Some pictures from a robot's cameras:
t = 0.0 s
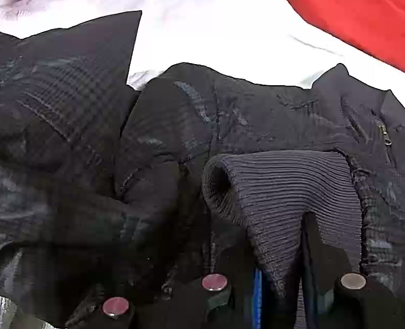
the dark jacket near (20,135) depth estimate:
5.0in.
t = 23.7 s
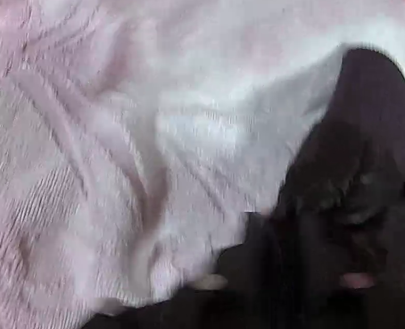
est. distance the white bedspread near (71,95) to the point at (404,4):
11.7in.
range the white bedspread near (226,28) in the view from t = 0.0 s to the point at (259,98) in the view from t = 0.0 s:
5.6in.
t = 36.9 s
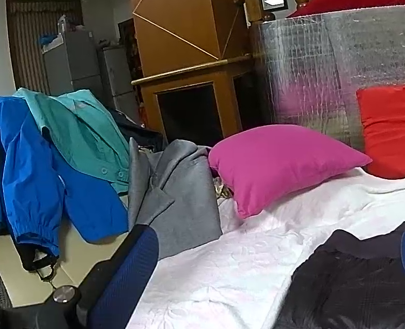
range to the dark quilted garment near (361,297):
16.4in.
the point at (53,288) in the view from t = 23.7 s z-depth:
4.4in.
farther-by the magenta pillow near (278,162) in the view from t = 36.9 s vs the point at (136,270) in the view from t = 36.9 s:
27.0in.
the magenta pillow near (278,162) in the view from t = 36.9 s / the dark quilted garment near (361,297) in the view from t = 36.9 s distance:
17.3in.
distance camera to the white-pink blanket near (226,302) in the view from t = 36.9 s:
23.4in.
